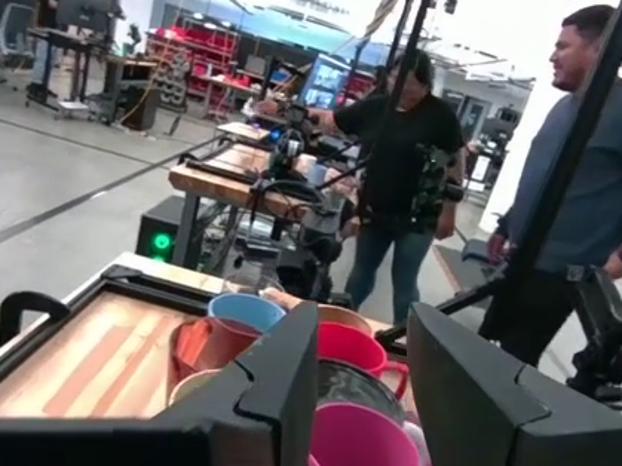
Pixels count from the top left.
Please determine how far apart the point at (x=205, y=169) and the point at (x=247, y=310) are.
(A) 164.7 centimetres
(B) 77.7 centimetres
(A) 164.7 centimetres

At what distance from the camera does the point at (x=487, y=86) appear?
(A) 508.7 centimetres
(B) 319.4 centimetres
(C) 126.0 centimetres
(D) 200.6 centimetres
(A) 508.7 centimetres

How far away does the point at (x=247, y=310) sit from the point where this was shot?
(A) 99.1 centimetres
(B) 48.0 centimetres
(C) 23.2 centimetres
(B) 48.0 centimetres

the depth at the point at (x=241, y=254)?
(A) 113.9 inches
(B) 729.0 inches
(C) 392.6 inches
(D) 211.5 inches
(A) 113.9 inches

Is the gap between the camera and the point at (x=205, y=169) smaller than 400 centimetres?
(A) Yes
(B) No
(A) Yes

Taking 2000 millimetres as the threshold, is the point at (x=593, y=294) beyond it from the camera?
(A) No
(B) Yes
(A) No

